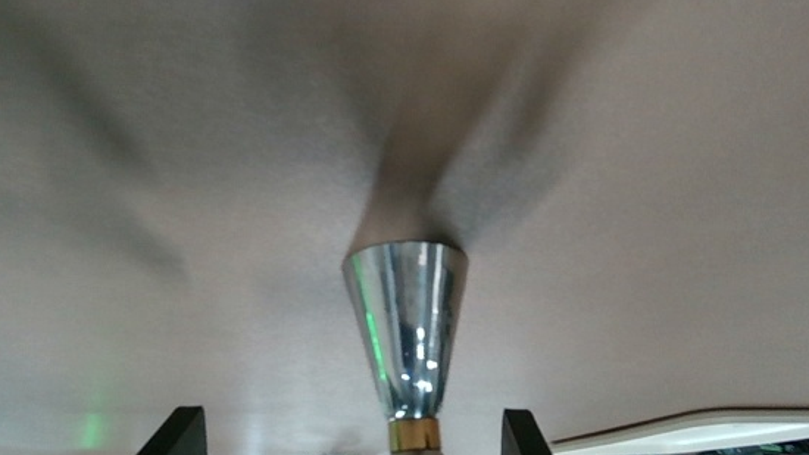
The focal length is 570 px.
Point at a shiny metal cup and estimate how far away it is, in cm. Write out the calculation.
Location: (405, 284)
Endpoints: (405, 242), (405, 417)
Size in the image = 417 - 242 = 175 px
Physical size ≈ 4.9 cm
Distance from the camera = focal length × physical size / size in the image = 570 × 4.9 / 175 = 16.0 cm
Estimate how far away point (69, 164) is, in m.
0.12
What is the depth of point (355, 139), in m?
0.12
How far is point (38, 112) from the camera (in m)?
0.11
